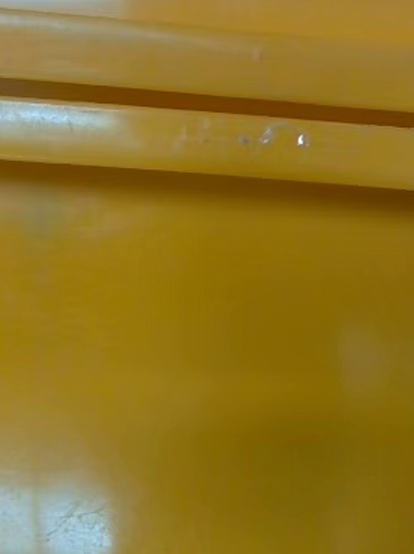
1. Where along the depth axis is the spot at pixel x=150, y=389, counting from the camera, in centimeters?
Around 23.6 centimeters.
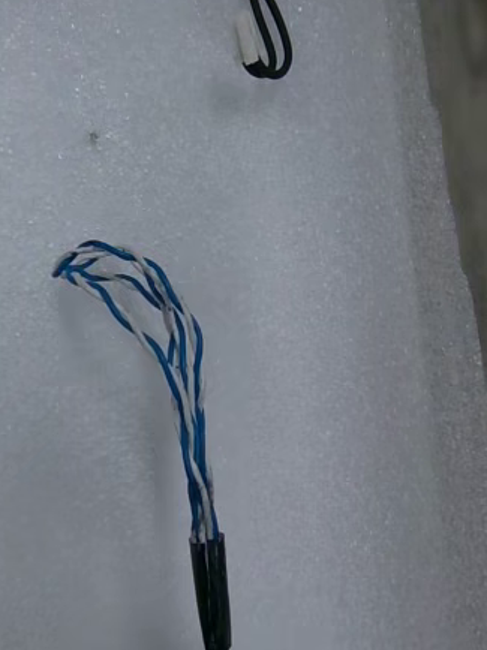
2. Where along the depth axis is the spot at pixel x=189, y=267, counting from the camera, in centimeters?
Around 13.0 centimeters.
